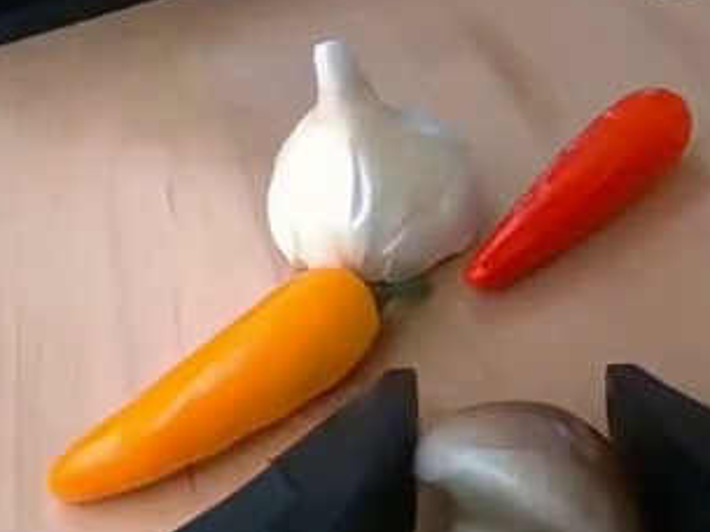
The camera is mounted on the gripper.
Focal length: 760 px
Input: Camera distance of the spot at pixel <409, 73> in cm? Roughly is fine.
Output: From the lens, the spot at pixel <409, 73> is about 18 cm away.
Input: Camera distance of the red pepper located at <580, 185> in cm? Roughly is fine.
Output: From the lens, the red pepper located at <580, 185> is about 13 cm away.
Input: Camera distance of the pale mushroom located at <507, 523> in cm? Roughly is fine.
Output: From the lens, the pale mushroom located at <507, 523> is about 8 cm away.
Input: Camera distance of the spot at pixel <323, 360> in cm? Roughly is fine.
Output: From the lens, the spot at pixel <323, 360> is about 11 cm away.
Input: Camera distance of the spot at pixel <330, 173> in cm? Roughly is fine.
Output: From the lens, the spot at pixel <330, 173> is about 12 cm away.
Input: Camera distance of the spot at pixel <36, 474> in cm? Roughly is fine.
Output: From the lens, the spot at pixel <36, 474> is about 12 cm away.
